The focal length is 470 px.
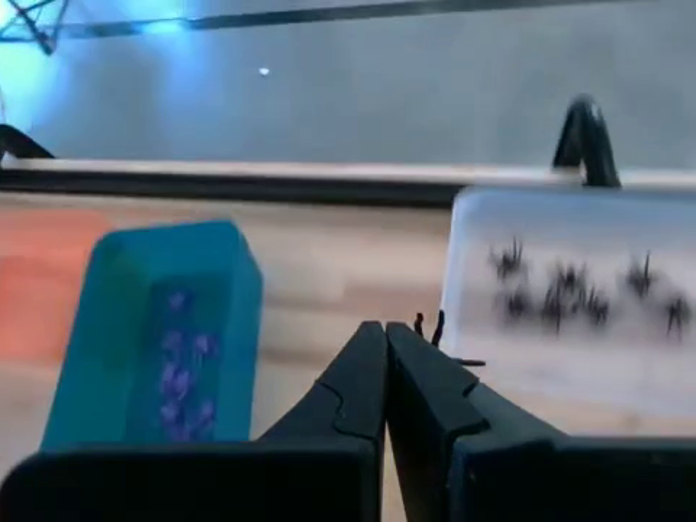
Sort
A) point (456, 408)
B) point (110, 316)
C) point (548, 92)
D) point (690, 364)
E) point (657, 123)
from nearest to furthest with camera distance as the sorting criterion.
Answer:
point (456, 408)
point (690, 364)
point (110, 316)
point (657, 123)
point (548, 92)

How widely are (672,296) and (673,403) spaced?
71 millimetres

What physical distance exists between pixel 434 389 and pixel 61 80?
2.437 metres

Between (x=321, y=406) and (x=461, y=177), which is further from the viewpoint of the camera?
(x=461, y=177)

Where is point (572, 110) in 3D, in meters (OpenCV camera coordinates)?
(0.177, -0.119, 0.371)

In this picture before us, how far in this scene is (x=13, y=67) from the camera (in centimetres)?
212.3

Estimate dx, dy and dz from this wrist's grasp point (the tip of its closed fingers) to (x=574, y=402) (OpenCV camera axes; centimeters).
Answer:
(13.9, 7.4, 19.8)

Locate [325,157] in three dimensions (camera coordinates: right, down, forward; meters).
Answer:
(-0.072, -0.334, 1.516)

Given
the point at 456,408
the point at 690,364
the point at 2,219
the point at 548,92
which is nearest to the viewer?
the point at 456,408

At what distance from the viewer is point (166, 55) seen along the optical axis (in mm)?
1921

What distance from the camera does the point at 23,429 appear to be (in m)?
0.388

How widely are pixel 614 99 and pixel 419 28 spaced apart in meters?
0.700

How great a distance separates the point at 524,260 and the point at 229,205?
0.261 meters

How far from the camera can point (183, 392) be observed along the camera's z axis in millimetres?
365

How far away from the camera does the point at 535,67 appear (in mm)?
1495

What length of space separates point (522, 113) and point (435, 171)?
119.3cm

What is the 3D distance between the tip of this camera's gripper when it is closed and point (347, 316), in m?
0.260

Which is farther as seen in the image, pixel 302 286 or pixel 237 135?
pixel 237 135

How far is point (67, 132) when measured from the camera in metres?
1.851

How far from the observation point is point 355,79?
1.634m

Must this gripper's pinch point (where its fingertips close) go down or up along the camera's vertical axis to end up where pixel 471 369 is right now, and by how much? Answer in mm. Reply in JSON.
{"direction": "down", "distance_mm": 58}

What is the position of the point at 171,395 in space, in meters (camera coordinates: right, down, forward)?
(-0.138, 0.105, 0.366)

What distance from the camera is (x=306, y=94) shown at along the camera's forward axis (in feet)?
5.430

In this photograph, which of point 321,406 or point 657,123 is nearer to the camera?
point 321,406

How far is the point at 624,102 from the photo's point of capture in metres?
1.375

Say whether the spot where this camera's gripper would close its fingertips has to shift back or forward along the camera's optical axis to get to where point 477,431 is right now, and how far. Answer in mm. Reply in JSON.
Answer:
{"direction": "back", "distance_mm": 49}

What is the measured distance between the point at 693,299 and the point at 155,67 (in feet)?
6.747
